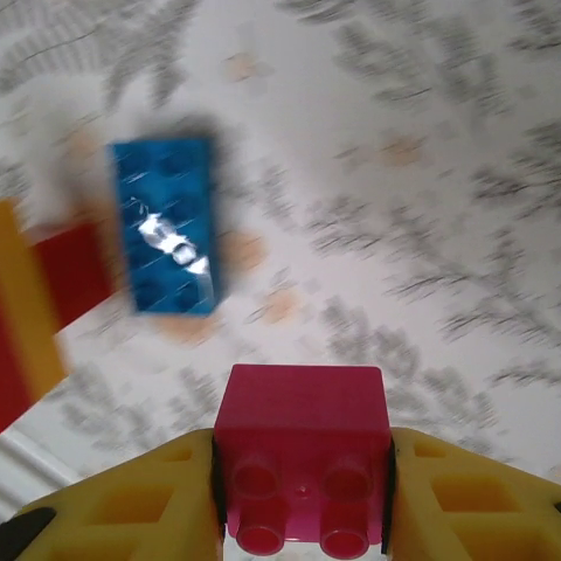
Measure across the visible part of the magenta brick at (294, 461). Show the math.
Actual size: about 2.9 cm
Edge pixels: (220, 460), (386, 463)
Size in pixels = sqrt((386 - 220)^2 + (463 - 460)^2) = 166 px
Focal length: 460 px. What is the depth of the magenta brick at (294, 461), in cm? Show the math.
Distance = focal length * actual size / size in pixels = 460 * 2.9 / 166 = 8.0 cm
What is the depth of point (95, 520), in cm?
6.2
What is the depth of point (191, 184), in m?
0.15
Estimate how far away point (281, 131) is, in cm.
16.4
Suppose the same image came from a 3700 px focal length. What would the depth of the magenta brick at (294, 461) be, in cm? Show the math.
Distance = focal length * actual size / size in pixels = 3700 * 2.9 / 166 = 64.6 cm
